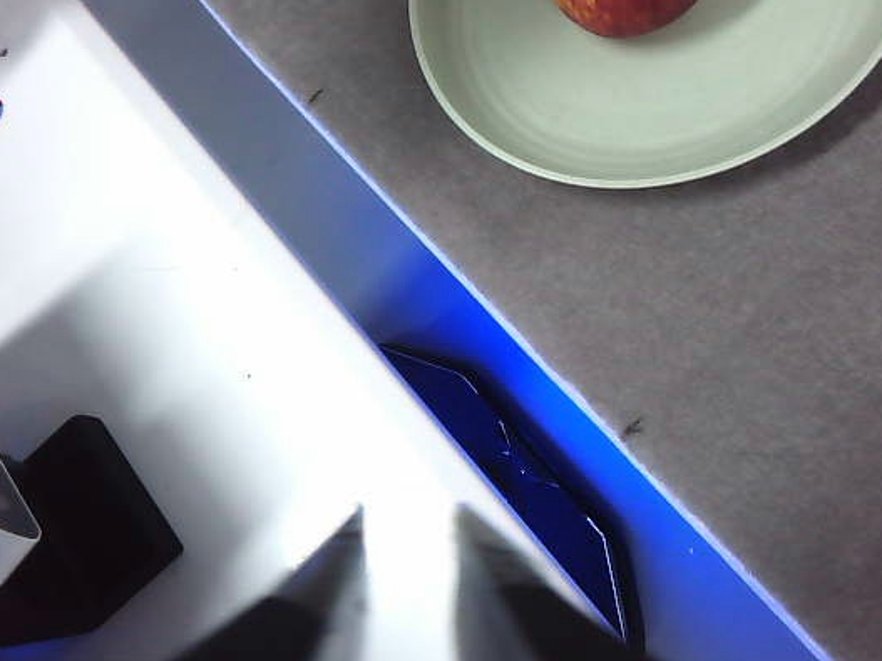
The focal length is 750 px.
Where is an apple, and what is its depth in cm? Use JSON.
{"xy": [608, 7], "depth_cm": 29.4}
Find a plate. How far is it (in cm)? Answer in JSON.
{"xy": [683, 102], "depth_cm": 31.5}
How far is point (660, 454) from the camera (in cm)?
29.7
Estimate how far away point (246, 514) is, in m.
0.347
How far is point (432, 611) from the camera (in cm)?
31.9
